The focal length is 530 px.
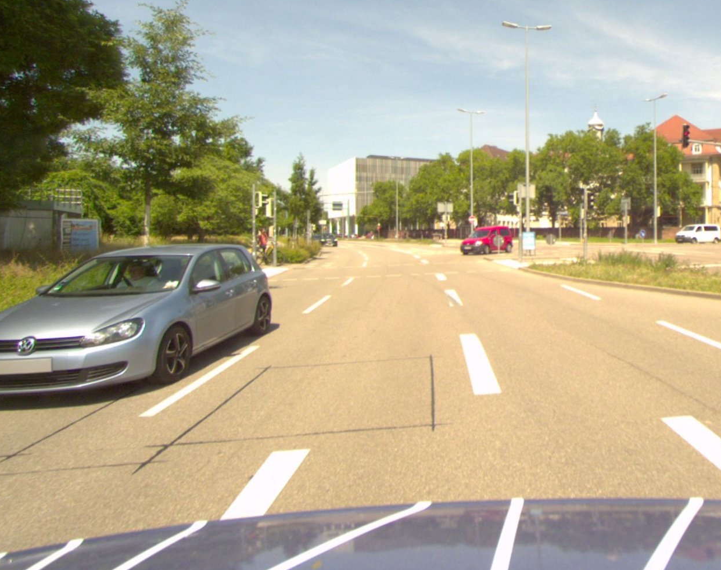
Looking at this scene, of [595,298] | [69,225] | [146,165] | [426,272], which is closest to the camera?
[595,298]

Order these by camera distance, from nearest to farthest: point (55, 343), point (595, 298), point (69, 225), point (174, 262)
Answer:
point (55, 343) → point (174, 262) → point (595, 298) → point (69, 225)

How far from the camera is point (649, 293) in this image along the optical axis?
10.9m

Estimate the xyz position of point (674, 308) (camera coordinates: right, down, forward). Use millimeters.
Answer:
(6062, 540, 9115)

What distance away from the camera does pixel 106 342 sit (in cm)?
614

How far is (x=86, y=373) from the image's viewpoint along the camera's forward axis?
5.94 metres

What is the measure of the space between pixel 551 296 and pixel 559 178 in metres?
64.1

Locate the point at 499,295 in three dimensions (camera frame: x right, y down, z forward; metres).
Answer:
(3.49, 0.30, 12.81)

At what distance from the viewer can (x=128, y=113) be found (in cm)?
1291

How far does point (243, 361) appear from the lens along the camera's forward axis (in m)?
8.05

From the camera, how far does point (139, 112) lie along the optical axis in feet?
43.4

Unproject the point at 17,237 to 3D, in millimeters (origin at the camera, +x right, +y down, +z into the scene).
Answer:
(-14041, -2286, 28453)

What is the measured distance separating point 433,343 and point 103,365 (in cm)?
403

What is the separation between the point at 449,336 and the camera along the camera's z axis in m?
8.50

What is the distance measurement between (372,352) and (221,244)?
47.1 m

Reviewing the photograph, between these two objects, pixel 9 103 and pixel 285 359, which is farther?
pixel 9 103

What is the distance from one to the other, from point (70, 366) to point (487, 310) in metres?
7.08

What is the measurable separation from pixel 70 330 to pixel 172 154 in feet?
29.1

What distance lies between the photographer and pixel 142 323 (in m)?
6.48

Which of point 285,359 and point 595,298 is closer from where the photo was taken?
point 285,359

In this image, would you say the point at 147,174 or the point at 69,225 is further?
the point at 69,225

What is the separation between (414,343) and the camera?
8209 mm

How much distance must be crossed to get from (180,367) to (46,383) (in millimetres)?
1198
